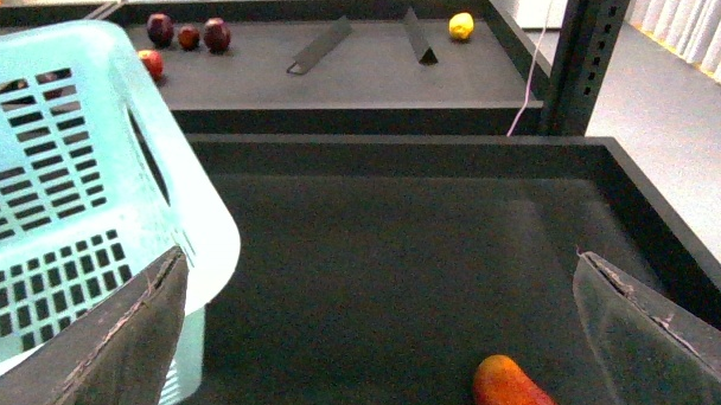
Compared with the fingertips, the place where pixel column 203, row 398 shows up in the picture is lower.
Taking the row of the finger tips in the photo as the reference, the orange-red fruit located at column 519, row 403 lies below it.
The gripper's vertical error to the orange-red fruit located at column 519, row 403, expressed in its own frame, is 34.0 centimetres down.
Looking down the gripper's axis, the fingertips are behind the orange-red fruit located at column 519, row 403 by 18.7 centimetres.
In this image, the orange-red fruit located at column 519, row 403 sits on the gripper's right.
